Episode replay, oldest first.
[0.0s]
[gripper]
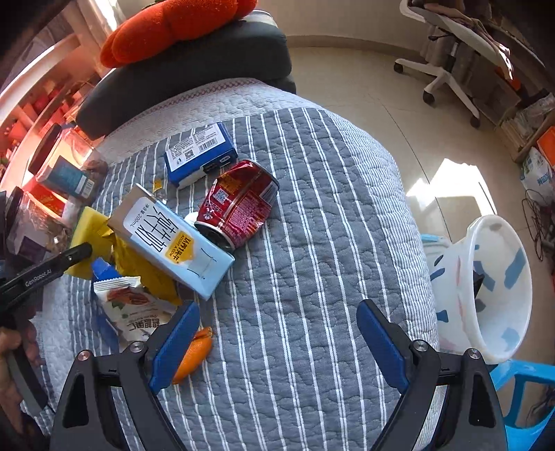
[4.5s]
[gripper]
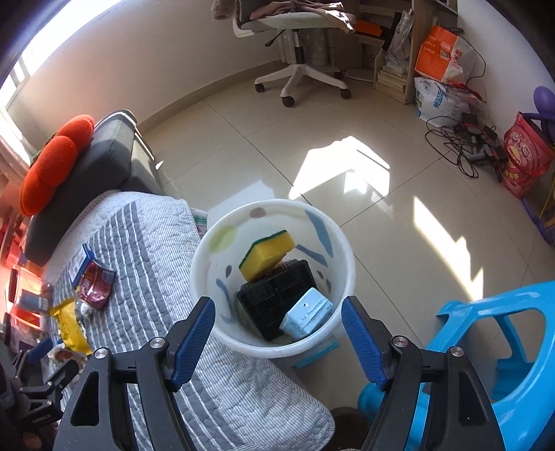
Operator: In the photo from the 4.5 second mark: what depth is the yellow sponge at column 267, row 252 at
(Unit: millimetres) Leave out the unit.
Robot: 274
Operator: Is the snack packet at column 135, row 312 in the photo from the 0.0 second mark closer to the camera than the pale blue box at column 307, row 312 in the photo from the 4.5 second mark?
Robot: Yes.
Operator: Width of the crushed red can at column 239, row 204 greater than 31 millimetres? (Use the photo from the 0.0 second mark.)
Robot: Yes.
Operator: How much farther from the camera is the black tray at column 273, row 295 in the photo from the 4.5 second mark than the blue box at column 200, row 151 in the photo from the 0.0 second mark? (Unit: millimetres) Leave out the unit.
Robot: 44
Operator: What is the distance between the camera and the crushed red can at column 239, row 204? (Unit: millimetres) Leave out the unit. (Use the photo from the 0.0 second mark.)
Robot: 205
